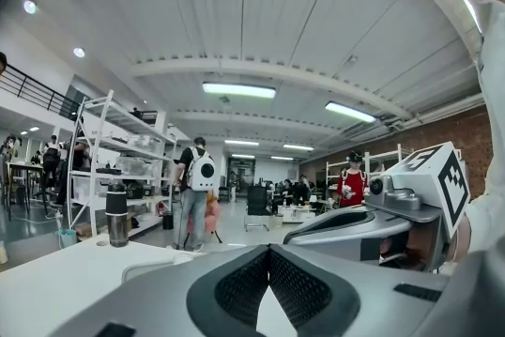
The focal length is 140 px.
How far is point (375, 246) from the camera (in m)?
0.087
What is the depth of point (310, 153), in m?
5.414
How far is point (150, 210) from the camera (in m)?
2.732
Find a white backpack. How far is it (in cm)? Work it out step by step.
Position in the image: (201, 171)
Endpoints: (189, 168), (215, 170)
Size in the image = √((215 - 189)² + (170 - 168)²) = 26 px
Actual size ≈ 32.9 cm
Depth = focal length × actual size / size in the image = 140 × 32.9 / 26 = 177.2 cm
